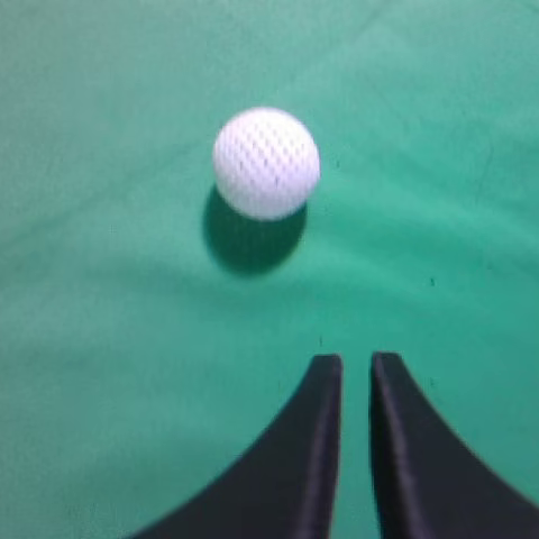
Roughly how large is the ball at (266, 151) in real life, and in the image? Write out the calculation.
Real size ≈ 4.0 cm
Edges: (266, 108), (266, 219)
Apparent size = 219 - 108 = 111 px
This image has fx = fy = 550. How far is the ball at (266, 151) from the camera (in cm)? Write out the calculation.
Distance = focal length * real size / apparent size = 550 * 4.0 / 111 = 19.8 cm
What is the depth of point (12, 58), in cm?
21.8
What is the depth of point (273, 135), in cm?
19.3
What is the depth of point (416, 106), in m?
0.24
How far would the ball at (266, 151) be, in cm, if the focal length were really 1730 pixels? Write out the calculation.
Distance = focal length * real size / apparent size = 1730 * 4.0 / 111 = 62.3 cm
